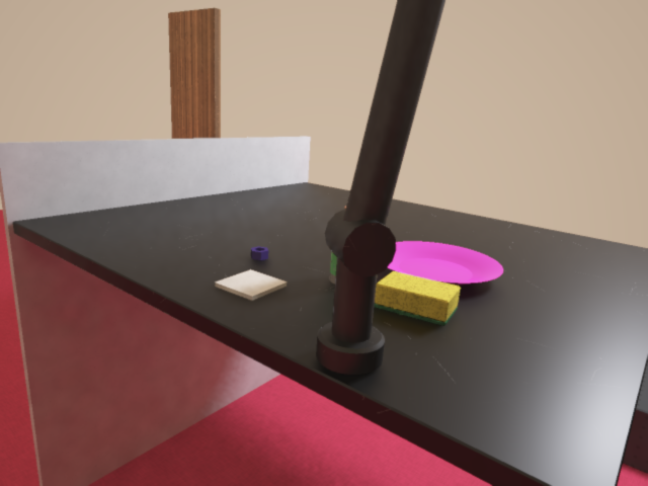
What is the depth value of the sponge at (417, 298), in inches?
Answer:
27.1 in
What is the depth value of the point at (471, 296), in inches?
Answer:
31.4 in
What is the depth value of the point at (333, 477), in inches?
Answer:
57.4 in
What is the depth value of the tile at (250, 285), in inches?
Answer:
30.1 in
